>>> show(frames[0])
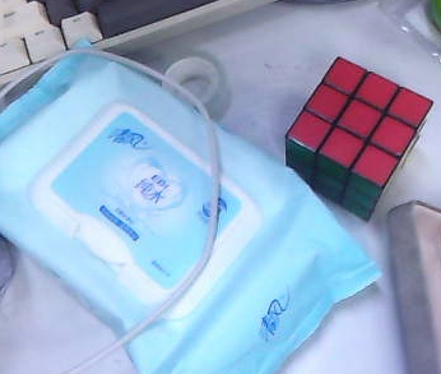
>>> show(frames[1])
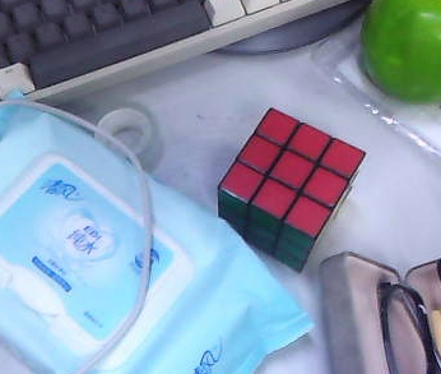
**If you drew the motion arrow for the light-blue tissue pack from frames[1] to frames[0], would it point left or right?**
Right.

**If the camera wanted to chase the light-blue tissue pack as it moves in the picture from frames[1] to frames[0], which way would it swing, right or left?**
Right.

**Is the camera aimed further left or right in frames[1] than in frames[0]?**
Right.

